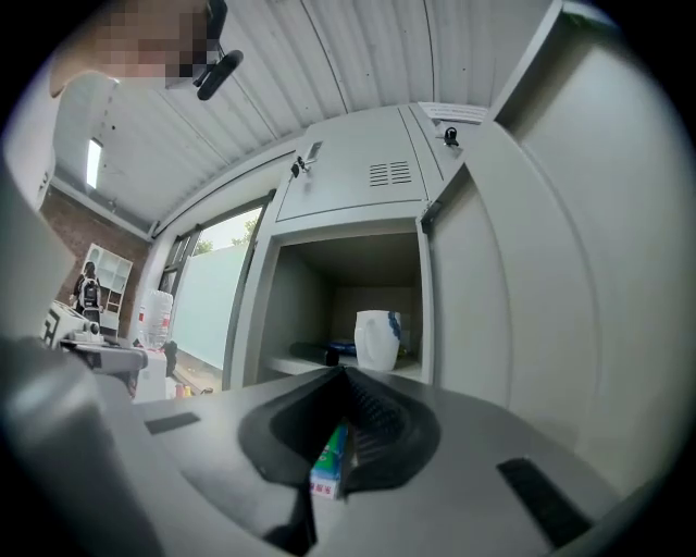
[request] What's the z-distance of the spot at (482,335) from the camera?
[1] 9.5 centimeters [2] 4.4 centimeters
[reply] [1]
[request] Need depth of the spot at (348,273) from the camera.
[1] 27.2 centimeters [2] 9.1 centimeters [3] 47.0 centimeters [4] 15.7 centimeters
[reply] [3]
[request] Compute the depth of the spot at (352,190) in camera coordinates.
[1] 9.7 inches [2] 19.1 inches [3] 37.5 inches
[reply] [1]
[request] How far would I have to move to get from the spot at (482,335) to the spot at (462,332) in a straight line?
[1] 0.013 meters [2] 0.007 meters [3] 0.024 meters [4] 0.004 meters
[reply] [3]
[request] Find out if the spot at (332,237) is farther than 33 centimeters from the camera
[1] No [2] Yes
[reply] [1]
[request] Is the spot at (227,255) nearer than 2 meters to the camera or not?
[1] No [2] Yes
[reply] [2]
